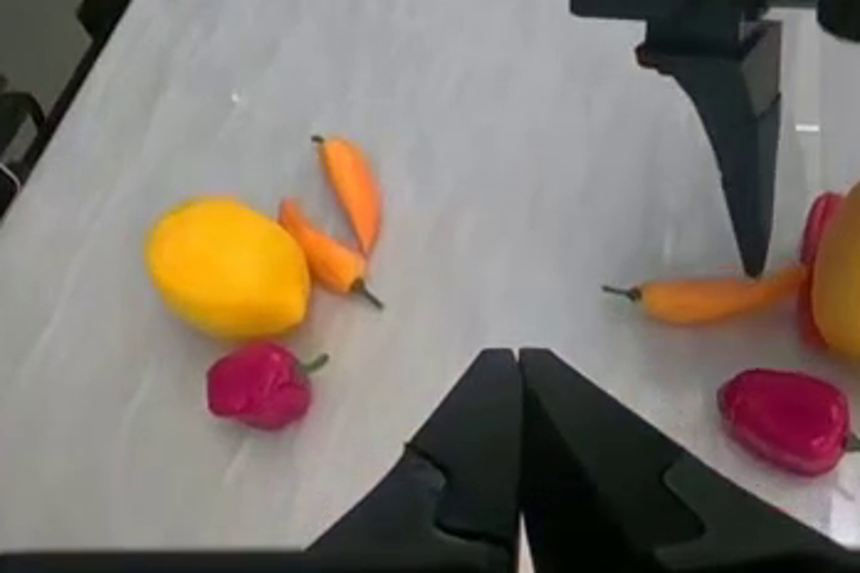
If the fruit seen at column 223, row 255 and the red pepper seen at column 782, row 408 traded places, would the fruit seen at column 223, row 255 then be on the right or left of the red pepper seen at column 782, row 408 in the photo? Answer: right
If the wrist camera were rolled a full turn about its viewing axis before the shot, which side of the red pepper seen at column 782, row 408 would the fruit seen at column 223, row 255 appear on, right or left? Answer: left
